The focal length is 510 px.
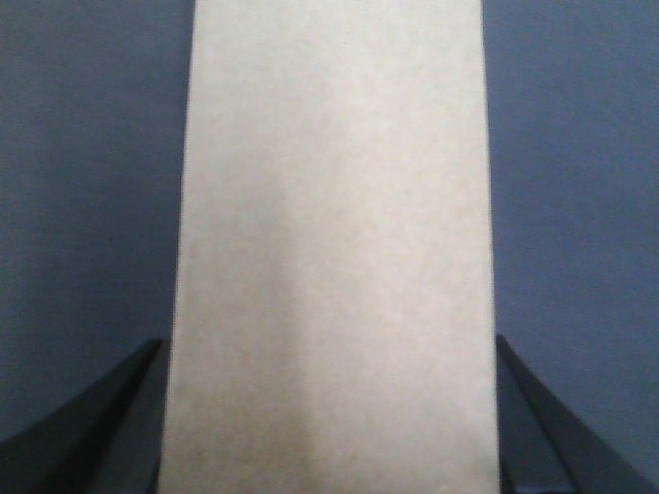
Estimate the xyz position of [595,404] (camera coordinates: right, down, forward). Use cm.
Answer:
(17.1, 11.1, 32.1)

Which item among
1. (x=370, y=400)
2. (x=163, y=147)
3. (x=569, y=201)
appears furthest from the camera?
(x=569, y=201)

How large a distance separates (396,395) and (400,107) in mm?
49

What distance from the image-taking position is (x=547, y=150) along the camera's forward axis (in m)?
0.380

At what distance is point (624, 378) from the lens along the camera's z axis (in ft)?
1.089

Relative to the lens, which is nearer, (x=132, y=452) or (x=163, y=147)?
(x=132, y=452)

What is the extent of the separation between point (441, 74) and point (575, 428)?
62mm

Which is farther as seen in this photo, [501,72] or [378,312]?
[501,72]

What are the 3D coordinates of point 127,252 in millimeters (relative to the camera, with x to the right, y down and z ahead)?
(-105, 14, 277)

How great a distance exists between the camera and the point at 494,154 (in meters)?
0.365

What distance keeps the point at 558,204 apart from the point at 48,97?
337mm

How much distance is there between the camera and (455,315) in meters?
0.084

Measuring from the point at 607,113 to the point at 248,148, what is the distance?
40.7cm

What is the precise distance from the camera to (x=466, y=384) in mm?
82

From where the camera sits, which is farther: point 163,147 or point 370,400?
point 163,147

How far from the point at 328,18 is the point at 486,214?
0.149 feet

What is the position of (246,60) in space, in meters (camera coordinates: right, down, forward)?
(-0.013, -0.030, 0.093)

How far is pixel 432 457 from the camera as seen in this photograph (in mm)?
79

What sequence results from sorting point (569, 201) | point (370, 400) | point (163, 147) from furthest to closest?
point (569, 201), point (163, 147), point (370, 400)

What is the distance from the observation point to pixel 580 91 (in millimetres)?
410

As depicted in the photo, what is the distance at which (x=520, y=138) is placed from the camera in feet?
1.233

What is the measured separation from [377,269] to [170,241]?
22.1 cm

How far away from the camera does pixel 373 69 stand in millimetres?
92
